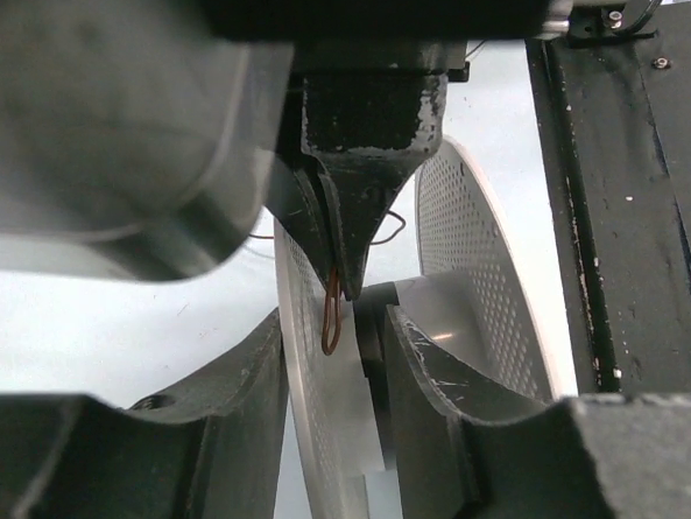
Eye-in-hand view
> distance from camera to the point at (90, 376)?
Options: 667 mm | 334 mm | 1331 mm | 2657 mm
334 mm
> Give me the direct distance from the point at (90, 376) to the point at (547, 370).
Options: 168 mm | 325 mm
325 mm
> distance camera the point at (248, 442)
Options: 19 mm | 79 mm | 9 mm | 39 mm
79 mm
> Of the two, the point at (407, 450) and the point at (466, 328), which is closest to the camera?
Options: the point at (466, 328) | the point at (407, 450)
the point at (407, 450)
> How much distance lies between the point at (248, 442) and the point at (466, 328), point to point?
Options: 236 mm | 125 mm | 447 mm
125 mm
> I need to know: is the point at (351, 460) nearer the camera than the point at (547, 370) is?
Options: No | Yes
No
